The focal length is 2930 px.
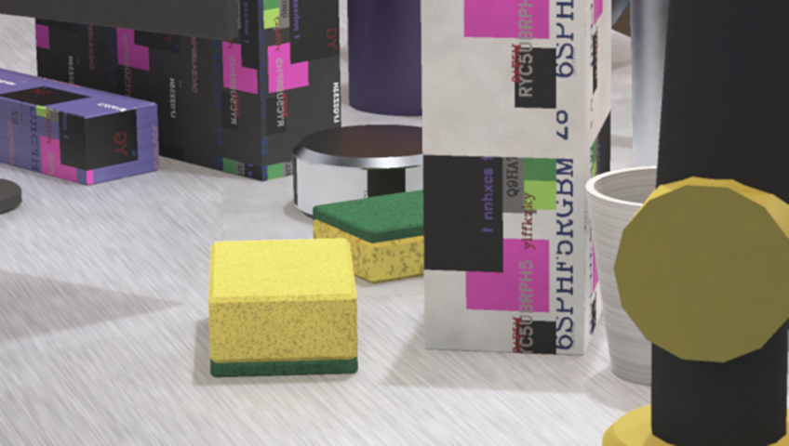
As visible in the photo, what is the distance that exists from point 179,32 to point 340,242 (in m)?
0.123

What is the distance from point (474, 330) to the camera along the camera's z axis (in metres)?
1.233

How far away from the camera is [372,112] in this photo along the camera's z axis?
5.575ft

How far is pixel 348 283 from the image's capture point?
121.6 centimetres

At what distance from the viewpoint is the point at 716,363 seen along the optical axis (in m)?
0.992

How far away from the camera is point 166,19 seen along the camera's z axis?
131.5cm

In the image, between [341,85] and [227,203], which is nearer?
[227,203]

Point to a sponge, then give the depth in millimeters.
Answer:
(282, 308), 1200 millimeters

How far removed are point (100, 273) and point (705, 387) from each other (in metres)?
0.445

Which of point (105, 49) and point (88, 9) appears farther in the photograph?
point (105, 49)

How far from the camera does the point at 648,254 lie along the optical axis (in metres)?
0.979

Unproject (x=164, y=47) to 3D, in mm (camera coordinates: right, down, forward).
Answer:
(-124, -95, 1579)

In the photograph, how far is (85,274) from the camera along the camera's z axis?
1365 millimetres

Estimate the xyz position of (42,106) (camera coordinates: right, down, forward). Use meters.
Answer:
(-0.187, -0.062, 1.554)

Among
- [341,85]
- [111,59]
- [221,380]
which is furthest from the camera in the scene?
[341,85]

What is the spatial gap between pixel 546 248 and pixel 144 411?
18.3cm

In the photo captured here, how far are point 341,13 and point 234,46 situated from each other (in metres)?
0.489

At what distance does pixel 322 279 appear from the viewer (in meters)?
1.223
